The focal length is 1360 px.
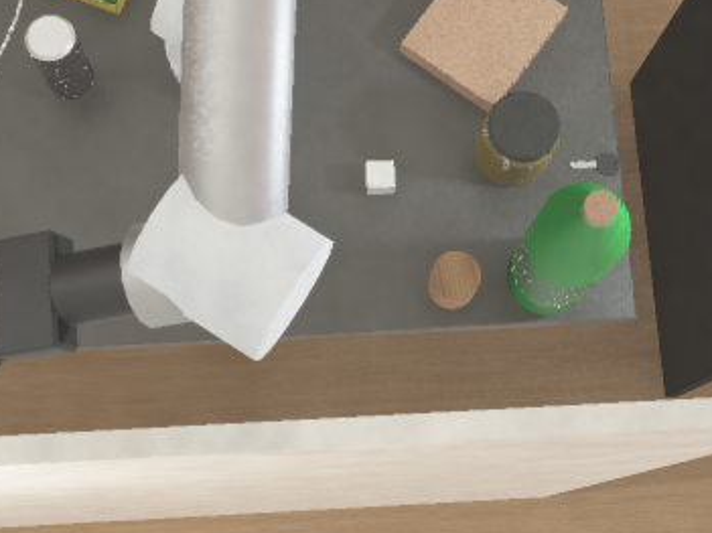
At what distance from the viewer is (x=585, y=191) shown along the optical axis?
1.260 meters

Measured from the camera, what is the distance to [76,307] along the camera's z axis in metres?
1.024

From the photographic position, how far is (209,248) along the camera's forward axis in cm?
95.9

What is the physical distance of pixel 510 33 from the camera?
5.055 ft

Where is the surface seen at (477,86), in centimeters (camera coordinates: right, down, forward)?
(13.7, -20.4, 152.7)

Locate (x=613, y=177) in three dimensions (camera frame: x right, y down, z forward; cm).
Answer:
(29.2, -10.1, 154.0)

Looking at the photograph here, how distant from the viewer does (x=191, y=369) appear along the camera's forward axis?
230.5 cm

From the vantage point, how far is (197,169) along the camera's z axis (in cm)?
96.4

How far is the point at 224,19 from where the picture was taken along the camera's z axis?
937mm

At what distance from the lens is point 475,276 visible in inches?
57.17

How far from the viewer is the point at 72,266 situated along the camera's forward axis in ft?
3.364
